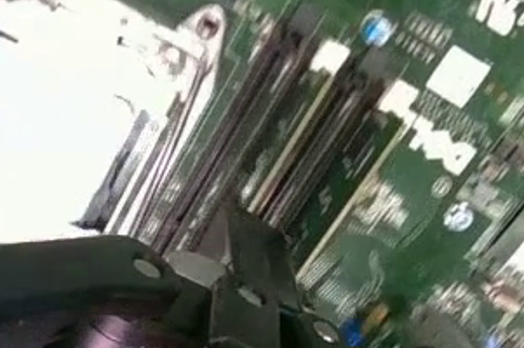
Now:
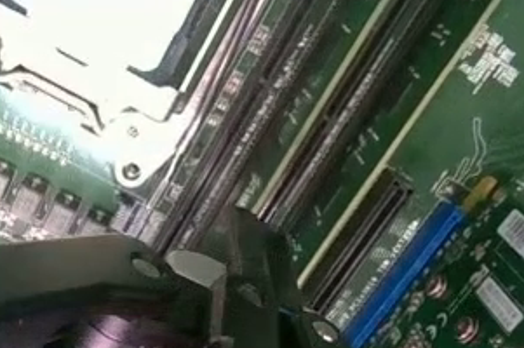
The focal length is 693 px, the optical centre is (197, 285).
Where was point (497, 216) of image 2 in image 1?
[384, 347]
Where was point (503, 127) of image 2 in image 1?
[397, 260]
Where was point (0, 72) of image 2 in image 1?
out of view
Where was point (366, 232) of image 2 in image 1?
hidden
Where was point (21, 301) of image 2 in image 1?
on the gripper
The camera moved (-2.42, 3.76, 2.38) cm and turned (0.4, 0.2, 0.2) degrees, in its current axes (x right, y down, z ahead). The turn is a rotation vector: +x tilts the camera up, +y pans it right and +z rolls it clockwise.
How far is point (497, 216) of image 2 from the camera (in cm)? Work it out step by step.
Same point in image 1: (384, 347)
Lens distortion: small
Without the rotation = (384, 347) rotated by (-0.4, -0.2, -0.2) degrees = (382, 351)
Shift in y = 351 - 216 = 135 px
Pixels from centre = 351 - 285 = 66 px
Depth = (focal length * move down - pixels from centre * move ahead) / shift = (693 * 3.76 - 66 * 2.38) / 135 = (2605.68 - 157.08) / 135 = 2448.6 / 135 = 18.1 cm
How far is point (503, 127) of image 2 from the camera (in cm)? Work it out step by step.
Same point in image 1: (397, 260)
Lens distortion: small
Without the rotation = (397, 260) rotated by (-0.4, -0.2, -0.2) degrees = (394, 264)
Shift in y = 264 - 127 = 137 px
Pixels from centre = 264 - 285 = -21 px
Depth = (focal length * move down - pixels from centre * move ahead) / shift = (693 * 3.76 - (-21) * 2.38) / 137 = (2605.68 - (-49.98)) / 137 = 2655.66 / 137 = 19.4 cm
